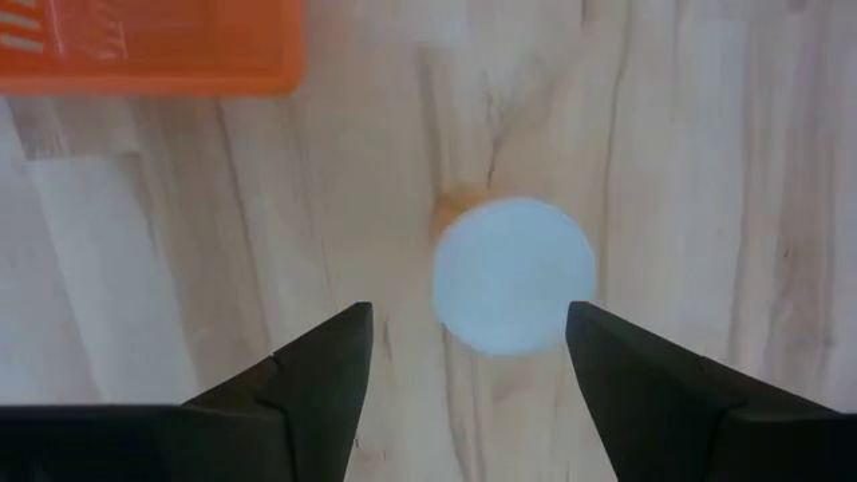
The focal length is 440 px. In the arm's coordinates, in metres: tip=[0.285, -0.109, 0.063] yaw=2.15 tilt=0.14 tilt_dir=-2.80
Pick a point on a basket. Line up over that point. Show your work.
Basket: at (204, 47)
Spot straight below the gripper: (468, 304)
Gap right in the picture ≈ -0.092 m
Gap up in the picture ≈ 0.078 m
Picture right, in the arm's axes = (cos(yaw), sin(yaw)) = (cos(2.15), sin(2.15)) = (-0.547, 0.837)
Picture up, in the arm's axes = (-sin(yaw), cos(yaw)) = (-0.837, -0.547)
Move = gap right × picture right + gap up × picture up = -0.092 × (-0.547, 0.837) + 0.078 × (-0.837, -0.547) = (-0.015, -0.120) m
Target = tip + move = (0.285, -0.109) + (-0.015, -0.120) = (0.270, -0.229) m
Length of the move = √((-0.015)² + (-0.120)²) = 0.121 m
Lined up before moving (within 0.02 m)? 0.121 ≥ 0.02, so no
